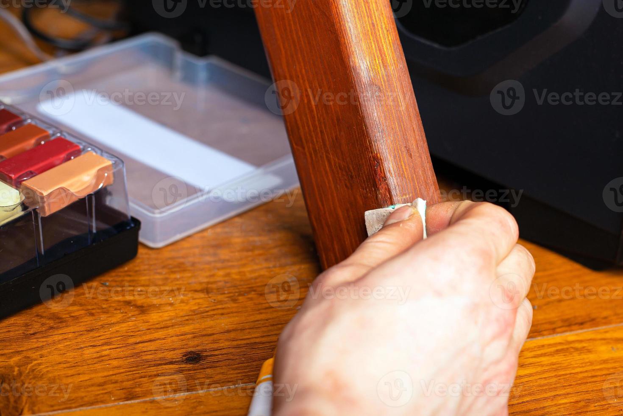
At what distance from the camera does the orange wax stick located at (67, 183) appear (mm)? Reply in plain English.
The camera is 374 mm from the orange wax stick located at (67, 183).
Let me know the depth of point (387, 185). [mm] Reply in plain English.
Point (387, 185) sits about 361 mm away.
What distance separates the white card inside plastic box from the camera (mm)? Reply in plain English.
Its depth is about 521 mm.
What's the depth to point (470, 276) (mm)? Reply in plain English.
I'd estimate 307 mm.
